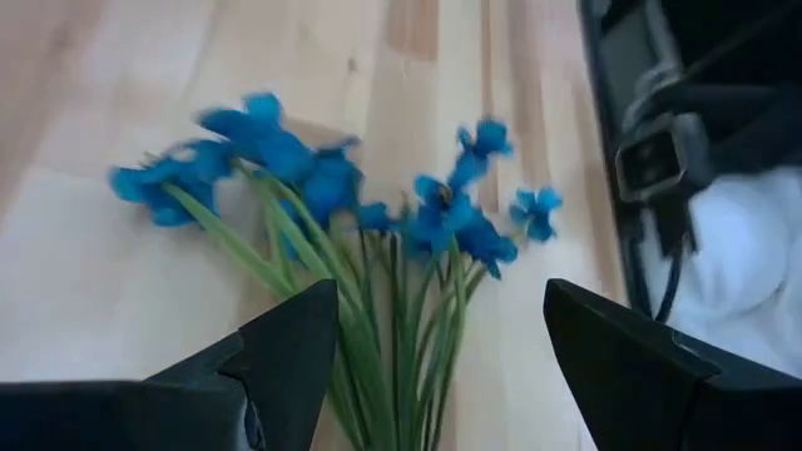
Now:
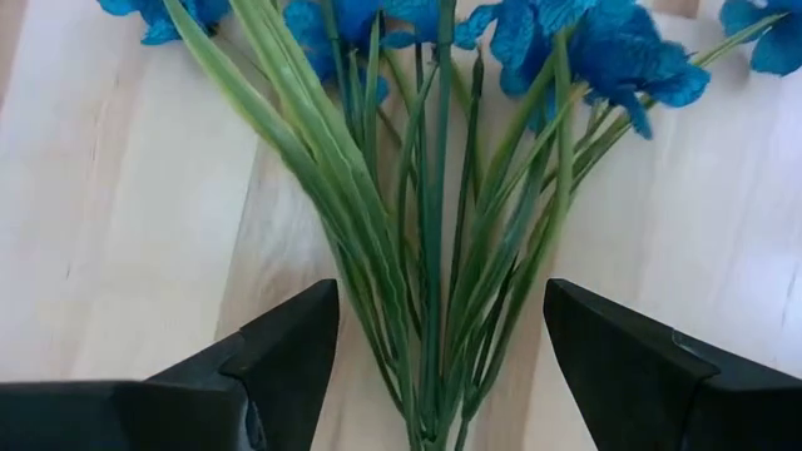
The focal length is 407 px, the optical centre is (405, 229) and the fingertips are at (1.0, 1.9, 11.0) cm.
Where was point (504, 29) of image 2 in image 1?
[412, 224]
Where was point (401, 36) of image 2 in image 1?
[348, 226]
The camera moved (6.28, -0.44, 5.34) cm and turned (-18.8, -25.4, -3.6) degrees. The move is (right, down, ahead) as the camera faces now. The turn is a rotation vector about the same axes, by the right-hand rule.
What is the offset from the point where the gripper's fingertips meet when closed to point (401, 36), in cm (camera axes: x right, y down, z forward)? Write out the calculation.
Match in image 1: (348, 226)
Lens distortion: small
Corrected for the turn = (348, 226) rotated by (18.8, 25.4, 3.6) degrees = (542, 84)
Disparity in x = 542 - 401 = 141 px
Pixels from centre = 542 - 405 = 137 px
Depth = (focal length · move right - pixels from centre · move ahead) / disparity = (407 · 6.28 - 137 · 5.34) / 141 = (2555.96 - 731.58) / 141 = 1824.38 / 141 = 12.9 cm
Right of the camera = (x - centre x) · depth / focal length = (401 - 405) · 12.9 / 407 = -0.1 cm
Down from the camera = (y - centre y) · depth / focal length = (36 - 229) · 12.9 / 407 = -6.1 cm
From the fingertips = (right, down, depth) - fingertips = (-0.1, -6.1, 12.9) - (1.0, 1.9, 11.0) = (-1.1, -8.0, 1.9) cm
Between the fingers? no
